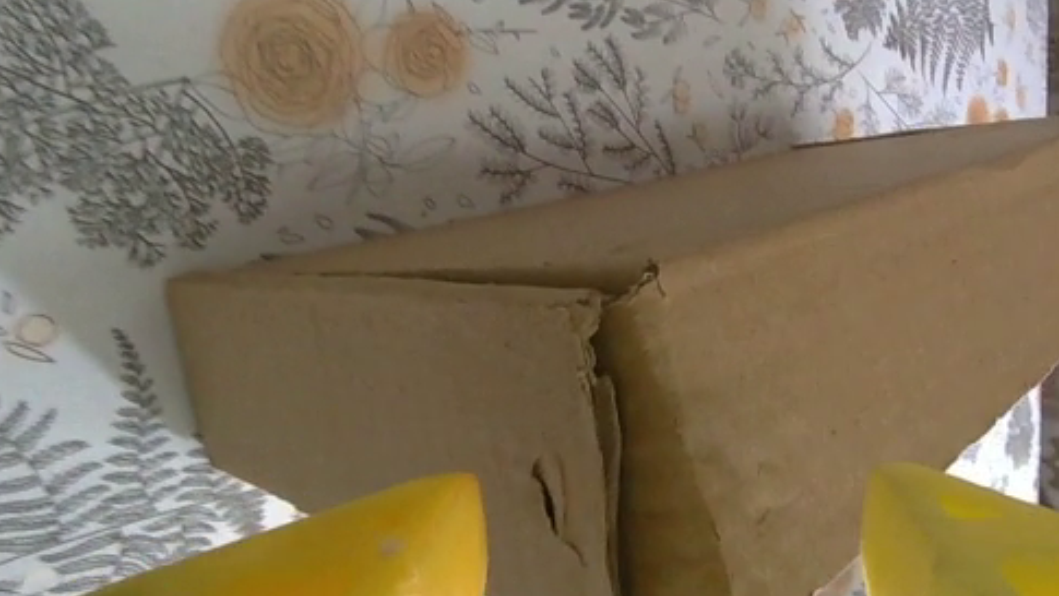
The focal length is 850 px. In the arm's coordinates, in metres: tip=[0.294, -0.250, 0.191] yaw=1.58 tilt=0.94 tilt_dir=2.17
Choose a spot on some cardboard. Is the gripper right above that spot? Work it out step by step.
Cardboard: pixel (732, 339)
Going straight down, the gripper lands at: (144, 353)
Offset right in the image: about 0.024 m
Offset up in the image: about 0.015 m
Image right, in the arm's axes = (cos(yaw), sin(yaw)) = (cos(1.58), sin(1.58)) = (-0.009, 1.000)
Image up, in the arm's axes = (-sin(yaw), cos(yaw)) = (-1.000, -0.009)
Move = offset right * image right + offset up * image up = 0.024 * (-0.009, 1.000) + 0.015 * (-1.000, -0.009) = (-0.015, 0.024) m
Goal = tip + move = (0.294, -0.250) + (-0.015, 0.024) = (0.279, -0.226) m
Distance to move = sqrt((-0.015)^2 + 0.024^2) = 0.028 m
Lined up (within 0.02 m)? 0.028 >= 0.02, so no
